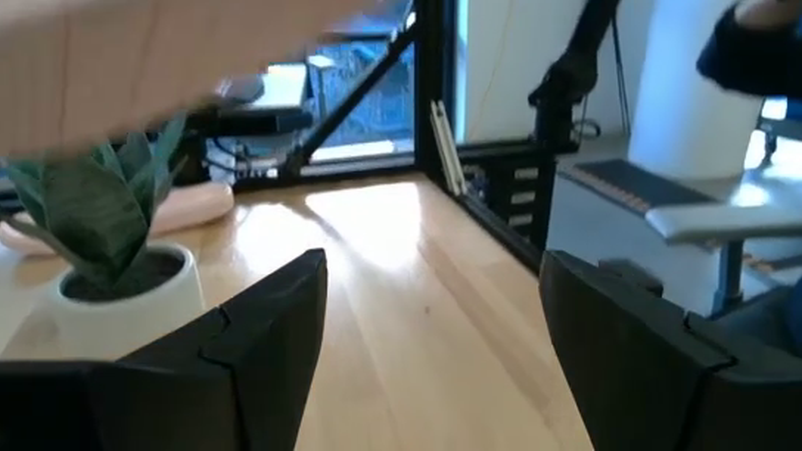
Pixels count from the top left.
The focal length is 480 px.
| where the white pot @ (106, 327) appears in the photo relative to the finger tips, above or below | below |
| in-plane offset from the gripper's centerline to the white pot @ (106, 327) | left: 8.0 inches, down: 5.6 inches |
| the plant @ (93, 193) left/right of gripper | left |
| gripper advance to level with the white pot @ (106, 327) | 6.8 inches |
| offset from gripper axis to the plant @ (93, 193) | left: 7.4 inches, down: 1.7 inches |
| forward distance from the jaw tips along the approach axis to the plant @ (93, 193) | 6.6 inches |
